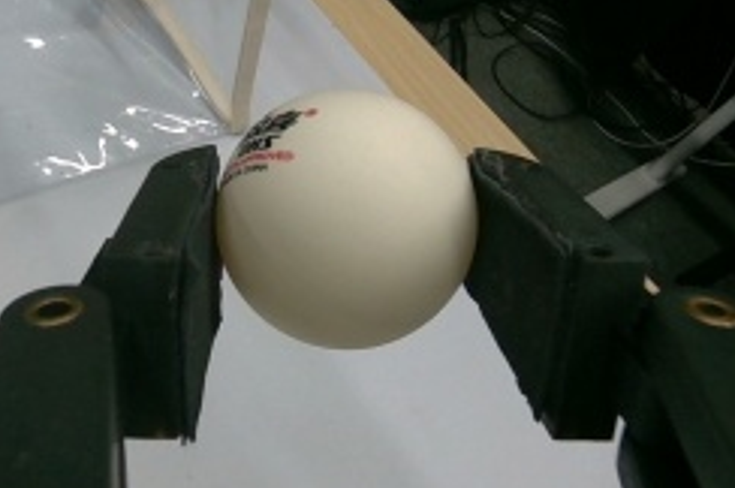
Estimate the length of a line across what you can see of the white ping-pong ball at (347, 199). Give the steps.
Physical size ≈ 3.7 cm
Opposite edges: (347, 91), (347, 347)
Size in the image = 347 − 91 = 256 px
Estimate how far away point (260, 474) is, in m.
0.256
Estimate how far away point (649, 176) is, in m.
1.539
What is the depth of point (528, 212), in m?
0.081
